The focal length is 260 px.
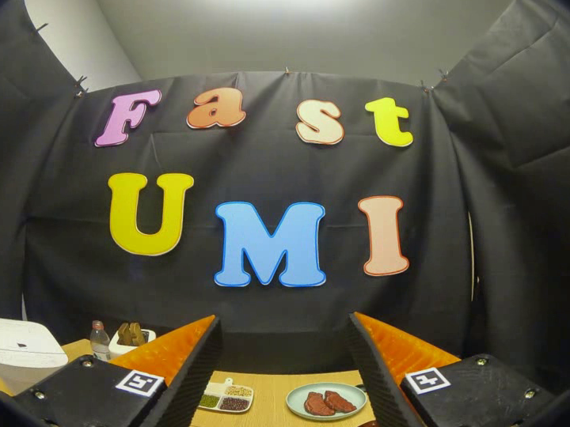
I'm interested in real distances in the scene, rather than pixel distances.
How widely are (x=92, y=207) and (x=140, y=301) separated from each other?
0.430 meters

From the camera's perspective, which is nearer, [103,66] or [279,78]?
[279,78]

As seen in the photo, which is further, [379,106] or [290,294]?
[379,106]

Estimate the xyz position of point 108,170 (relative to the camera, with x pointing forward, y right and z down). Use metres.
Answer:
(0.780, -0.671, -0.183)

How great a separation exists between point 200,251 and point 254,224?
20.0cm

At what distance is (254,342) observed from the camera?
0.703 meters

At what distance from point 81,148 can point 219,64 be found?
170.0 cm

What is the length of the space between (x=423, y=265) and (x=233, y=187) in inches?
28.04

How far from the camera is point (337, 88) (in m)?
0.967

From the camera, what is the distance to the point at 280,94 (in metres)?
0.939

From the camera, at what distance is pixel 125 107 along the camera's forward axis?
2.779ft

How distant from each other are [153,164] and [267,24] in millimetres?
1652

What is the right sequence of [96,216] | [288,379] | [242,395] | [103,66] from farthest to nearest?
[103,66] > [96,216] > [288,379] > [242,395]

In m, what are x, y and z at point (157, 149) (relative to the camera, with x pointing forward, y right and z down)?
(0.811, -0.460, -0.264)

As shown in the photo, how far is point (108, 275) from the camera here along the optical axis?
70.1cm

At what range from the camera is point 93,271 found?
27.37 inches

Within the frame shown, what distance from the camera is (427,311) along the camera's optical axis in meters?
0.710

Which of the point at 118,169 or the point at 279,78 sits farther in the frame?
the point at 279,78

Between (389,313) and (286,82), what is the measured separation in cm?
109.7

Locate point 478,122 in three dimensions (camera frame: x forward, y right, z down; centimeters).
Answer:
(68.9, 73.3, -38.8)

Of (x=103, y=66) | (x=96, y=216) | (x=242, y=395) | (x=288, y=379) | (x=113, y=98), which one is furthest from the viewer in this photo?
(x=103, y=66)

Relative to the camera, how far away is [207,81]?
35.78 inches

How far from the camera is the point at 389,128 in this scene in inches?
35.68
